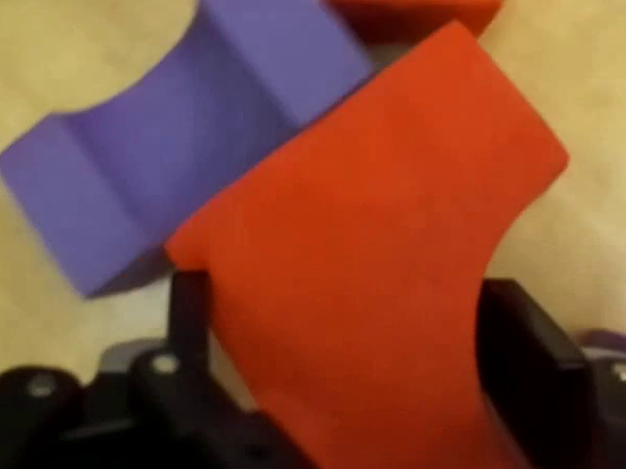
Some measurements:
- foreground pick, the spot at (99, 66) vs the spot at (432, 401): the spot at (432, 401)
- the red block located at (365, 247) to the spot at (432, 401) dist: 32 mm
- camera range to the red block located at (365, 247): 152 mm
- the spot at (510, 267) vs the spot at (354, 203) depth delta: 39 mm
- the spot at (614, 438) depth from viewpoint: 104 mm
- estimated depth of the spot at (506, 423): 156 mm
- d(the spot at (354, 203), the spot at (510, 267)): 57 mm
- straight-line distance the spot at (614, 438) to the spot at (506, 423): 53 mm
